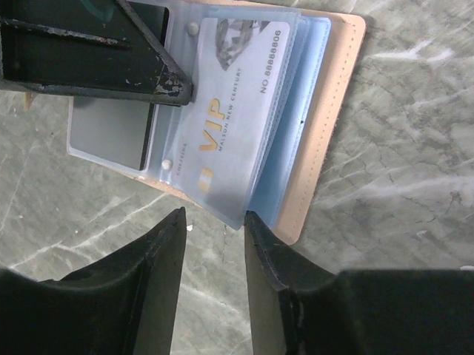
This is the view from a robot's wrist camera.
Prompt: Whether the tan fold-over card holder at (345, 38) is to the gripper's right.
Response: Yes

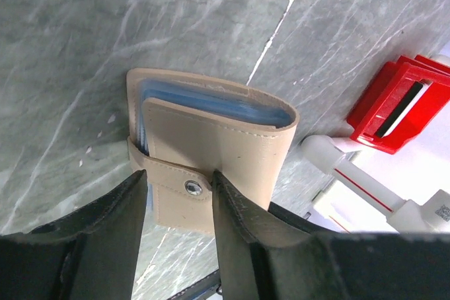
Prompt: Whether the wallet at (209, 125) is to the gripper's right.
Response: Yes

